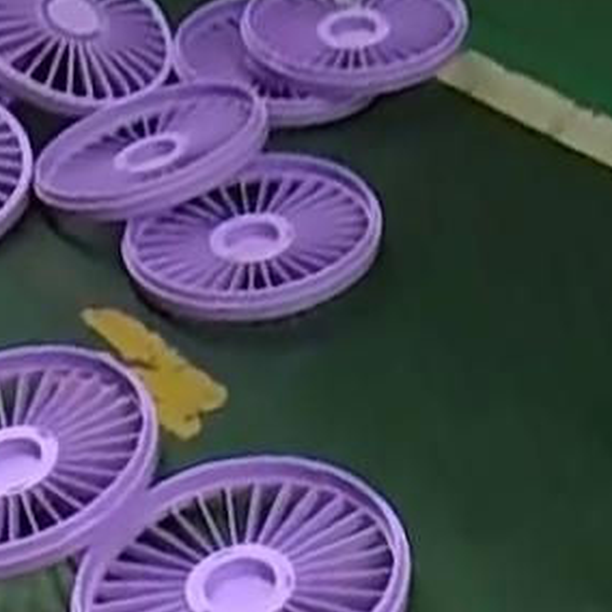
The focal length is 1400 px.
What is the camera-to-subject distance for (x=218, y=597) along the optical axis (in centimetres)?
37.3

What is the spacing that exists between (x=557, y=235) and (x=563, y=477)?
0.328 ft

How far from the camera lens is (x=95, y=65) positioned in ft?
2.015

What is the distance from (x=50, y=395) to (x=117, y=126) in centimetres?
16.9

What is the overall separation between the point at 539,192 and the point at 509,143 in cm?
2.7

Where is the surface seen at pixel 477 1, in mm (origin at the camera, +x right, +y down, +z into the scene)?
(93, -166, 795)

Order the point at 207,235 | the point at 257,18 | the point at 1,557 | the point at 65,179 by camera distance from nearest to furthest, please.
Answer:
1. the point at 1,557
2. the point at 207,235
3. the point at 65,179
4. the point at 257,18

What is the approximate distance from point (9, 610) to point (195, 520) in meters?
0.060

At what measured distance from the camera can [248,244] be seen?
50.4 cm

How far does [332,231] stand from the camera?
0.494m

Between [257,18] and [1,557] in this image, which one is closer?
[1,557]

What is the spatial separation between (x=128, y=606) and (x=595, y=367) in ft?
0.735

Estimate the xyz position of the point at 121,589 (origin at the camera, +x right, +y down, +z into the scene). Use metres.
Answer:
(-0.050, 0.077, 0.376)

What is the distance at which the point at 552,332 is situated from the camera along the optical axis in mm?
536

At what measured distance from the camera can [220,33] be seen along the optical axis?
0.618m

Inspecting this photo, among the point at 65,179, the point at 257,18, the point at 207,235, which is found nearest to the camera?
the point at 207,235

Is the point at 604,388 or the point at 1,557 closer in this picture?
the point at 1,557

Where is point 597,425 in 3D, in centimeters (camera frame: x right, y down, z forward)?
(10.5, 4.3, 51.0)

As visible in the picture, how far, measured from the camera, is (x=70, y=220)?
0.513 metres

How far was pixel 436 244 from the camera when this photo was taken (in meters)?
0.565

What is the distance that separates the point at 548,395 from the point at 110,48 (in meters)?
0.245

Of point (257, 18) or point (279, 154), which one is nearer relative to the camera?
point (279, 154)

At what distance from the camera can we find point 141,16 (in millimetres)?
617
